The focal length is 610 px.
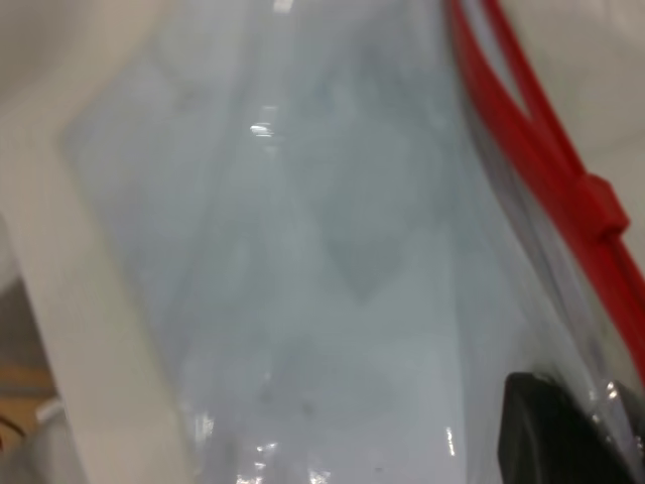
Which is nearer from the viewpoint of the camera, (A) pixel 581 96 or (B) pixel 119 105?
(A) pixel 581 96

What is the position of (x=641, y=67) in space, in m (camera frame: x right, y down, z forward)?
(0.123, -0.069, 0.235)

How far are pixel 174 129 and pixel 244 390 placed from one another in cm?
14.7

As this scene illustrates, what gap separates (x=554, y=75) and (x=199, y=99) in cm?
18.0

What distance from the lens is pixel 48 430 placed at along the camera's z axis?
0.67 meters

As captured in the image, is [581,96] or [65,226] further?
[65,226]

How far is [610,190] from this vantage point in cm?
23.1

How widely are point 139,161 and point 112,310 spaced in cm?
8.2

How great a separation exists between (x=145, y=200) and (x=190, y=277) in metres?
0.06

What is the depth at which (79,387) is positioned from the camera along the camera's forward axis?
324 millimetres

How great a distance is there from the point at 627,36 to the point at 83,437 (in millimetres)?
309

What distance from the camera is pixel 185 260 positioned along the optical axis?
31.3 centimetres

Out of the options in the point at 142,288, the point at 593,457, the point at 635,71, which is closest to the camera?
the point at 593,457

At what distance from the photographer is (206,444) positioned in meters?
0.28

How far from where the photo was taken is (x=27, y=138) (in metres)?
0.38

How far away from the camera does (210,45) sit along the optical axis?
33.8 cm

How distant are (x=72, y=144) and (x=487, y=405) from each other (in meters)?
0.27

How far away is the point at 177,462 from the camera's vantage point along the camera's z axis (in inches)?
11.45

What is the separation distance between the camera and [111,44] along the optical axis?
1.194ft

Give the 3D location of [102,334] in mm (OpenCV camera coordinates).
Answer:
(-113, 46, 325)

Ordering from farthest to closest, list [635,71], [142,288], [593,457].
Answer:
[142,288], [635,71], [593,457]

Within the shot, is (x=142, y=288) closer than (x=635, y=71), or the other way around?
(x=635, y=71)

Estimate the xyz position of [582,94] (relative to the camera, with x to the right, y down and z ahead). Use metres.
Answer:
(0.104, -0.060, 0.243)
